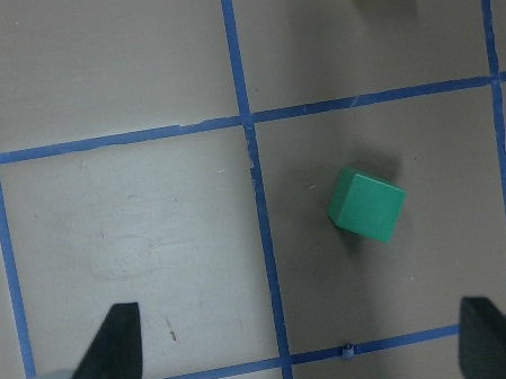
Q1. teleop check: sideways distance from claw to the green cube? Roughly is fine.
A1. Right by 8 centimetres.

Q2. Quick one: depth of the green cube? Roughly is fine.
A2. Approx. 45 centimetres.

